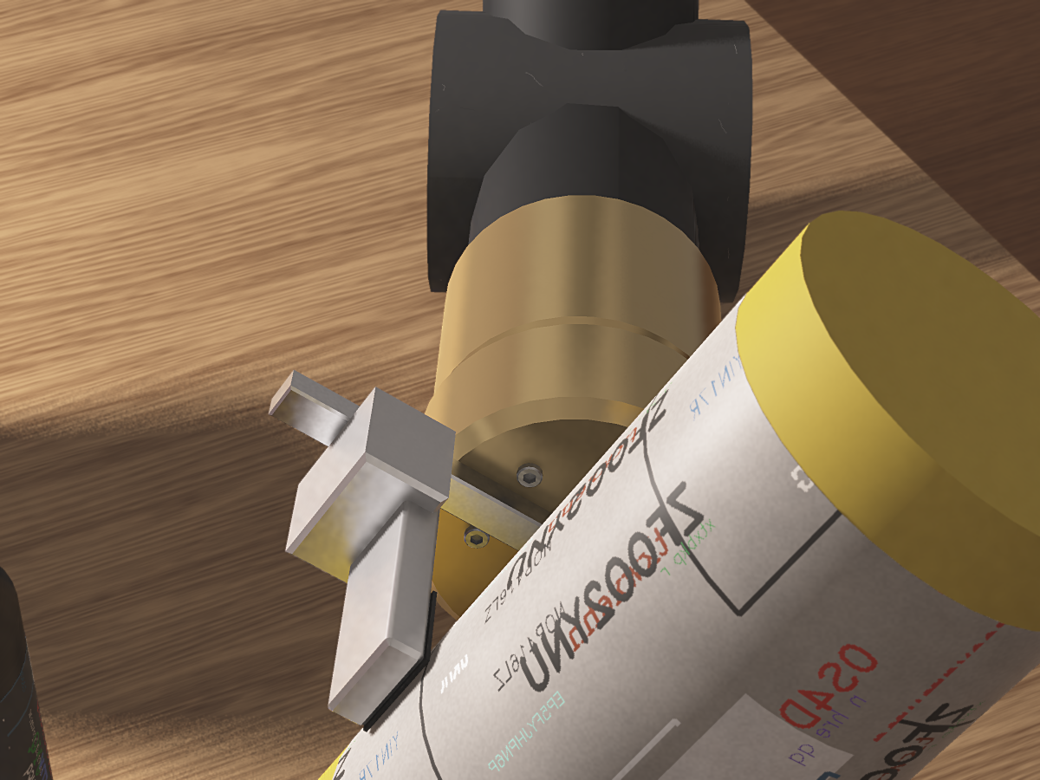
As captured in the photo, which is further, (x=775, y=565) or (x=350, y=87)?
(x=350, y=87)

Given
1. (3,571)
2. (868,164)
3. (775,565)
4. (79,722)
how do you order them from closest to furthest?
(775,565), (3,571), (79,722), (868,164)

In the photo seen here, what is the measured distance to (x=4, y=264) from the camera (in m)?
0.876

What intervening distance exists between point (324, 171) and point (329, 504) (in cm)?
55.0

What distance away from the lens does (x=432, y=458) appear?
1.298ft

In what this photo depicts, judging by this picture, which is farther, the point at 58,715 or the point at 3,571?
the point at 58,715

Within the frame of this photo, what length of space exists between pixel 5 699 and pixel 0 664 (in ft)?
0.044

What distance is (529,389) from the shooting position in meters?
0.417

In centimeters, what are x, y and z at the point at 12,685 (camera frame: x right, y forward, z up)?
(-13.7, 59.4, -7.9)

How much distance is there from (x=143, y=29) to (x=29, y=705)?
47.1 cm

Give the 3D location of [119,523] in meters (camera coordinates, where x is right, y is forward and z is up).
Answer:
(-0.140, 0.771, -0.047)

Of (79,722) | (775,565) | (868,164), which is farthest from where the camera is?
(868,164)

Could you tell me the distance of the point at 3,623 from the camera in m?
0.584

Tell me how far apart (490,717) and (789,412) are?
7.3cm

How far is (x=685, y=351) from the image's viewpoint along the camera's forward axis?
0.444m

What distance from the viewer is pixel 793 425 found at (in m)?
0.301

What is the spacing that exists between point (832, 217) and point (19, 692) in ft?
1.129

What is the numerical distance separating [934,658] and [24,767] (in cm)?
37.1

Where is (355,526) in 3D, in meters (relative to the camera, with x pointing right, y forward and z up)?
(-0.029, 0.393, -0.024)

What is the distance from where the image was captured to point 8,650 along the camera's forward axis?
586 mm

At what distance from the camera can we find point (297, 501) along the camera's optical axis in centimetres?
40.9

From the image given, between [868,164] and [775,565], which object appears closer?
[775,565]

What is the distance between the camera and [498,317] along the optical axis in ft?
1.470
